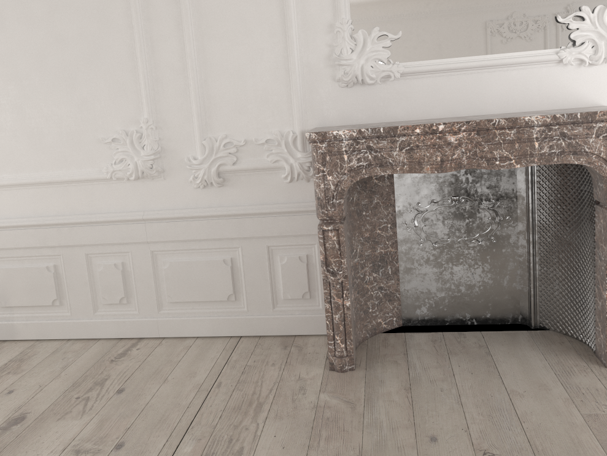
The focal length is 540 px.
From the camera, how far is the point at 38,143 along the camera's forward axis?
330 cm

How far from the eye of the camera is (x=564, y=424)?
2290 mm

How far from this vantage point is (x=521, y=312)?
3242 millimetres

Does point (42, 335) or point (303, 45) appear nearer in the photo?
point (303, 45)

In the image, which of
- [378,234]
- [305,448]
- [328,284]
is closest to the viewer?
[305,448]

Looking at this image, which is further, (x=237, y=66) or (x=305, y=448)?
(x=237, y=66)

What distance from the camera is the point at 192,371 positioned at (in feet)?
9.87

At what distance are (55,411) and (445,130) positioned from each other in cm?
231

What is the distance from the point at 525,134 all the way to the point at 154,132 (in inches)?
79.9

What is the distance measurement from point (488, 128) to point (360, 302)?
48.0 inches

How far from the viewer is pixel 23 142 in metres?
3.32

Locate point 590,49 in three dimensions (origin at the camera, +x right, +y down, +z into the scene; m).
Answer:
(1.48, -0.92, 2.73)

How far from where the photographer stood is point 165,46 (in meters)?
3.06

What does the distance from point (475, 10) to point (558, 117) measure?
0.79 meters

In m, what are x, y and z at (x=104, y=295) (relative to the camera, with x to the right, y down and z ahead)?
(-1.26, 0.42, 3.46)

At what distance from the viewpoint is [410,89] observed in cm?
293

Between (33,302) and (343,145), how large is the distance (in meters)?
2.32

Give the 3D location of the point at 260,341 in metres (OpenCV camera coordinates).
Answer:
(-0.26, 0.67, 3.31)

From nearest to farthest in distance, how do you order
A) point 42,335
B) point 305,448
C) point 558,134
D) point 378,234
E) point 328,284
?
point 305,448 → point 558,134 → point 328,284 → point 378,234 → point 42,335

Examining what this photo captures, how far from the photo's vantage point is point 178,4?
9.82ft

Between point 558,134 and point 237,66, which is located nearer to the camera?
point 558,134

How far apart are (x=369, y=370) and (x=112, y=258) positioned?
1722 millimetres

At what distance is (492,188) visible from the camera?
310cm
